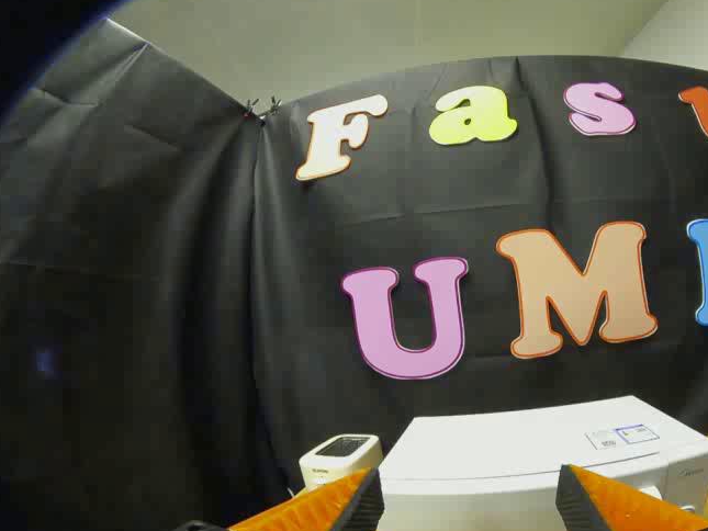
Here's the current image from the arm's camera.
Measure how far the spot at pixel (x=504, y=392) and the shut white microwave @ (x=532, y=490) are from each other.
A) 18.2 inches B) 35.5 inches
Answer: A
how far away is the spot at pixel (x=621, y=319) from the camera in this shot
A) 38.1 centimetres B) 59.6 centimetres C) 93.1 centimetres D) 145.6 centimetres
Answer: B
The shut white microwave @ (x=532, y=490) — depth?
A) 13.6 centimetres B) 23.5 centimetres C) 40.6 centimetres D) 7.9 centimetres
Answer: B
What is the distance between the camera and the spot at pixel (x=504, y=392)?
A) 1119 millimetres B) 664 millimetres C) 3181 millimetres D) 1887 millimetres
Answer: B
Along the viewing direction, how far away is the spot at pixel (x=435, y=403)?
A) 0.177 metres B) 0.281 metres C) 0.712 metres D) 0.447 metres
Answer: C
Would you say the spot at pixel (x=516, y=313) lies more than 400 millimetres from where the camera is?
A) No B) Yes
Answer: B
